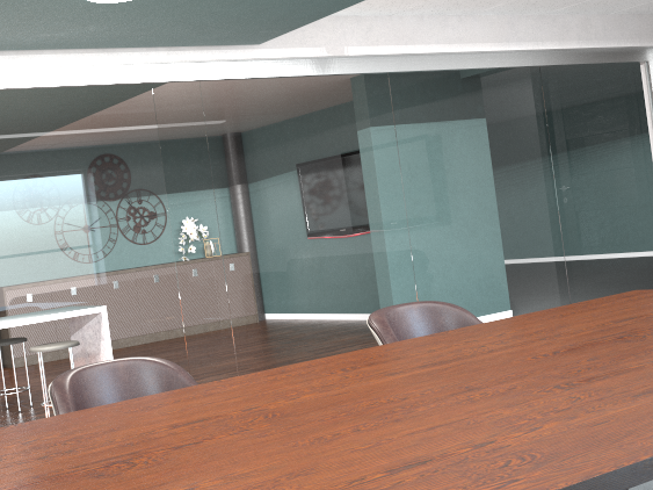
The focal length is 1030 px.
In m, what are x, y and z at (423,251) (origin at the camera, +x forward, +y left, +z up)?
(6.14, -0.57, -0.04)

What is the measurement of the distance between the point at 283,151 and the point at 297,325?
947mm

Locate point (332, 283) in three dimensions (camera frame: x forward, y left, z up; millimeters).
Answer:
(5734, -29, -215)

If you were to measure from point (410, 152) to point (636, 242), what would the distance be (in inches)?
80.3

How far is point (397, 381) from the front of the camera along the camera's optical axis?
2.28m

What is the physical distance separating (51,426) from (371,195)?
3.89m

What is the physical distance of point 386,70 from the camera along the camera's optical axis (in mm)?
6027

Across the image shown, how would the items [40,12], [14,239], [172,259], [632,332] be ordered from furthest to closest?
[172,259]
[14,239]
[40,12]
[632,332]

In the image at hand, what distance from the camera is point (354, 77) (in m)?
5.91

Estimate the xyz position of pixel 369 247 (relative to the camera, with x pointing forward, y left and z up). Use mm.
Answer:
(5901, -240, -16)

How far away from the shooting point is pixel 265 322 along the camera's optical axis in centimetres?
546

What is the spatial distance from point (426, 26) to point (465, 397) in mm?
4432

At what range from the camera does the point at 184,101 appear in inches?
207

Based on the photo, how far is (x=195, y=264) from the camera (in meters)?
5.23

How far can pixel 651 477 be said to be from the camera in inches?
56.1

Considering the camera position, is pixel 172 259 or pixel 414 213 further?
pixel 414 213

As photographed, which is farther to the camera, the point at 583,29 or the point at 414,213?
the point at 583,29

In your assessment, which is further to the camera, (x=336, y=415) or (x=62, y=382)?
(x=62, y=382)

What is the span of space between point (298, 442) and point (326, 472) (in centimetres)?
23

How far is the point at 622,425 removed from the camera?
5.34ft

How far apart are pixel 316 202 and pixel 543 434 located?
413 centimetres

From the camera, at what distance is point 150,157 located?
5.11 meters

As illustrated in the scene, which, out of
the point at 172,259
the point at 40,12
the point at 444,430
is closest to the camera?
the point at 444,430
